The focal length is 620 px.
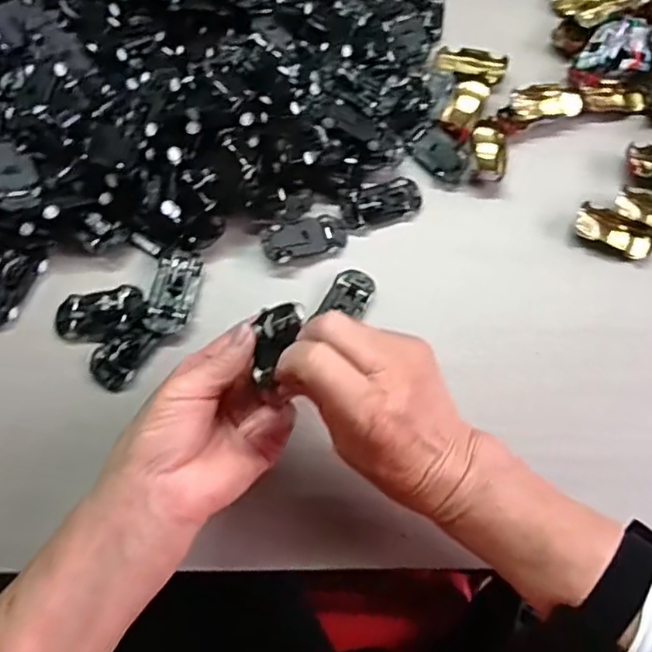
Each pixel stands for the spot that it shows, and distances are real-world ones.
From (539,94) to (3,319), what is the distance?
0.45 m

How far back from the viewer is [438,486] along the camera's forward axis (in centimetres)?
32.9

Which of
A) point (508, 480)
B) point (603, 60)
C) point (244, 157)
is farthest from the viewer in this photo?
point (603, 60)

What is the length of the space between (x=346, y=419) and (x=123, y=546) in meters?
0.13

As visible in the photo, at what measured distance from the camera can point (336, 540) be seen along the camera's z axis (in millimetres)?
411

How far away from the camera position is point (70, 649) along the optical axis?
33.7cm

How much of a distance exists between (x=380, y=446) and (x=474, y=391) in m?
0.17

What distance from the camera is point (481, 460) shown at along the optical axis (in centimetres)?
33.7

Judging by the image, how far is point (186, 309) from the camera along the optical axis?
0.47m

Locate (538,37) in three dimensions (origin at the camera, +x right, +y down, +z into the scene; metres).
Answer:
(0.196, -0.265, 0.530)

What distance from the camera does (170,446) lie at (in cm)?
34.0

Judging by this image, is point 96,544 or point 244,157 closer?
point 96,544

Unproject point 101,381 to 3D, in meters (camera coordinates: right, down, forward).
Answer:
(-0.150, 0.036, 0.453)

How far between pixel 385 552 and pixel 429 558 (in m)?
0.03

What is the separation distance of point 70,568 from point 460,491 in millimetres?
197

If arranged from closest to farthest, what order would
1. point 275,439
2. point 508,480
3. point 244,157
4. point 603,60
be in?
point 508,480
point 275,439
point 244,157
point 603,60

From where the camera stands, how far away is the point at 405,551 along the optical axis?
40.9 centimetres

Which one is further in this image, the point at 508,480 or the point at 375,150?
the point at 375,150

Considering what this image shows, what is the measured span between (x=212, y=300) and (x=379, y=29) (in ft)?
0.91

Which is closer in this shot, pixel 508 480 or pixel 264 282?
pixel 508 480

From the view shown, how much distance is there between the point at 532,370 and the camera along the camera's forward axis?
1.497 ft

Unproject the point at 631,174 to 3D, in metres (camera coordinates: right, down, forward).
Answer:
(0.248, -0.122, 0.469)

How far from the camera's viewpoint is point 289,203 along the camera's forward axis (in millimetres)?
477
